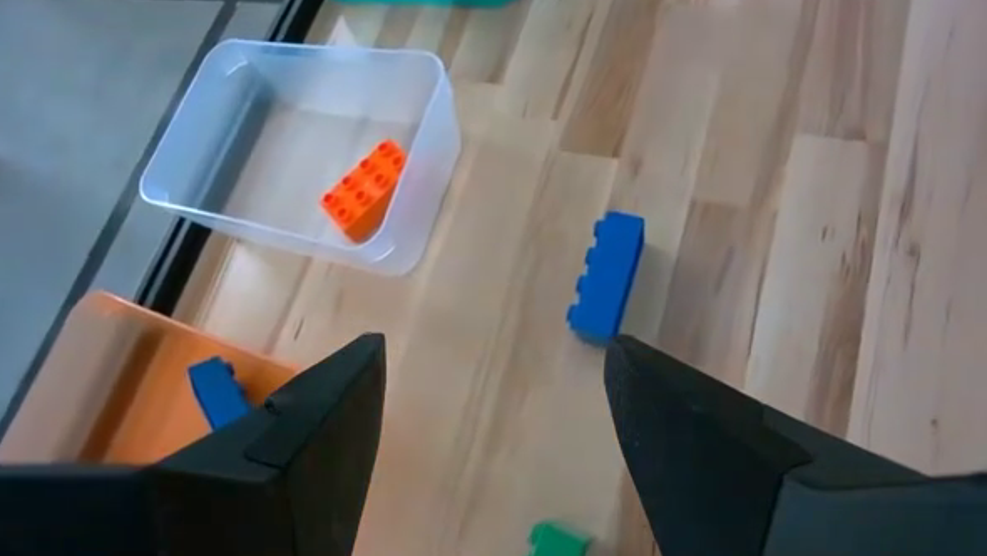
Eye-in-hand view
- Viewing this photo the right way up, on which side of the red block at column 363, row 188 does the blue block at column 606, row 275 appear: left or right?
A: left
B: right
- B: right
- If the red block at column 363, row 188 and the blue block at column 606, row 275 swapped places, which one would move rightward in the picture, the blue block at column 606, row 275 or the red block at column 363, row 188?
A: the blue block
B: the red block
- B: the red block
